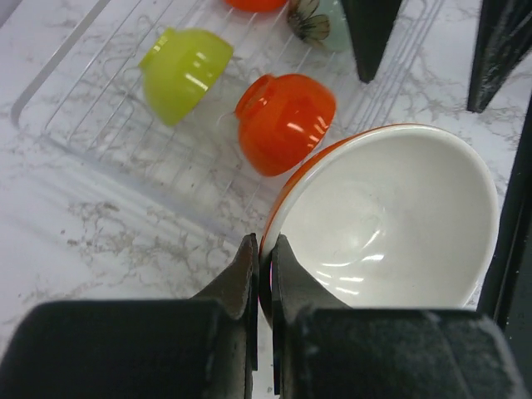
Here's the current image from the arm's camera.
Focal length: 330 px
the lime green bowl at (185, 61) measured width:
10 cm.
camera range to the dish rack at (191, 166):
40 cm.
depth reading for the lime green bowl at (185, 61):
31 cm.
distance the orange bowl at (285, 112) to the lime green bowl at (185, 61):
11 cm.
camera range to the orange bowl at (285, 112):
29 cm.
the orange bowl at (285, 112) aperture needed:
10 cm.
